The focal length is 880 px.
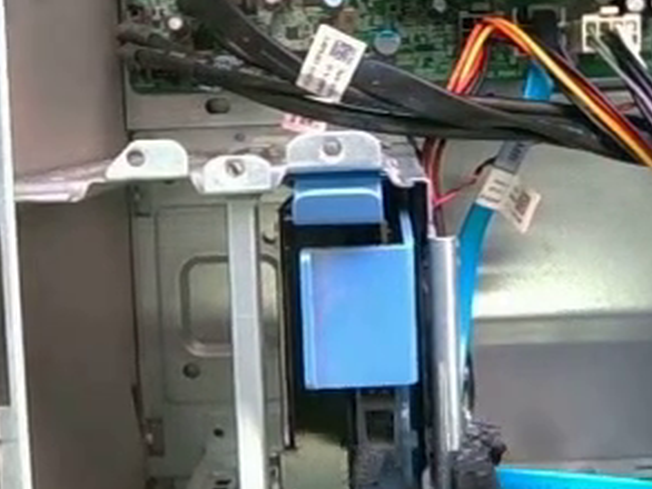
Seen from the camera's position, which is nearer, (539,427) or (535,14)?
(535,14)

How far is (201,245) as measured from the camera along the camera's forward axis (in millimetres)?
324

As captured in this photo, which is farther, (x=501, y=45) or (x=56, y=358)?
(x=501, y=45)

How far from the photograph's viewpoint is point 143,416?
0.330 metres

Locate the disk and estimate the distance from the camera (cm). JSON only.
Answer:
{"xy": [354, 312], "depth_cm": 16.6}

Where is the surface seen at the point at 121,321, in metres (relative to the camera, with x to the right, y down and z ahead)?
(-0.069, 0.025, 0.306)

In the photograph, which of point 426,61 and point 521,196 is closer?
point 521,196

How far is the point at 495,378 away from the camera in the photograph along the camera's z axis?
12.90 inches

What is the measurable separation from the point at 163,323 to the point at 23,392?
167 millimetres

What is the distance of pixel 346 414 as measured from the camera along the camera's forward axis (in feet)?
0.572

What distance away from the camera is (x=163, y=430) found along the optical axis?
0.333 meters

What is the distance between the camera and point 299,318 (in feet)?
0.561

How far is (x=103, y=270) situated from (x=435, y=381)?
146mm

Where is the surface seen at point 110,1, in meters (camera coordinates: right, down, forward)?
(-0.071, -0.081, 0.289)

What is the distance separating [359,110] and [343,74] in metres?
0.012

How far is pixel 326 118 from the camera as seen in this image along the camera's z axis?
24.0cm

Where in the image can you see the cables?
[644,154]

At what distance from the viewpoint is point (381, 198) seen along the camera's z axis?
0.160 metres
